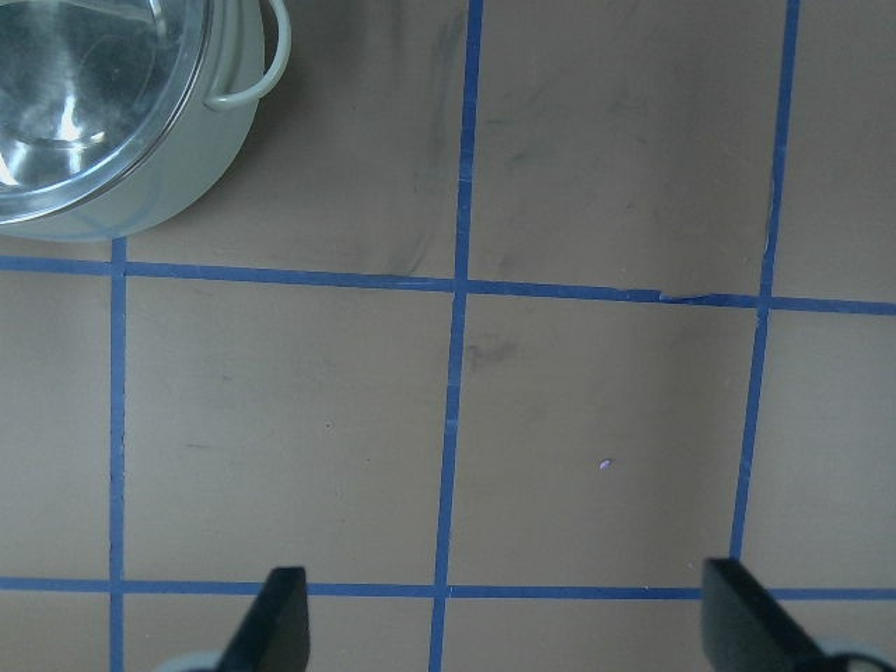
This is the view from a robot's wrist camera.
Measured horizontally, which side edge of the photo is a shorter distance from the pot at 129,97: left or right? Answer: left
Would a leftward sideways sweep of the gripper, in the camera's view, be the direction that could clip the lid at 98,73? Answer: yes
